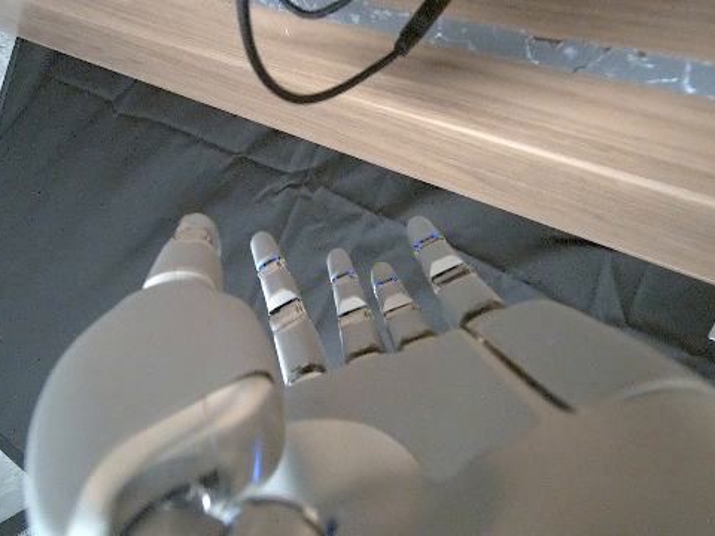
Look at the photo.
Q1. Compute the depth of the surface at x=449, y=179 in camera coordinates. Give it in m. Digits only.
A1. 0.38

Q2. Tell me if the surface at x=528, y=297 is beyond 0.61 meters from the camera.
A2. No

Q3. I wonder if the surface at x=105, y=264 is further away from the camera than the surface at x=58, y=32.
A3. Yes

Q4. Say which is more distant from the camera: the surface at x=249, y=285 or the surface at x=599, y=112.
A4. surface at x=249, y=285

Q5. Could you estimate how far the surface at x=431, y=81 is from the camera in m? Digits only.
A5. 0.21

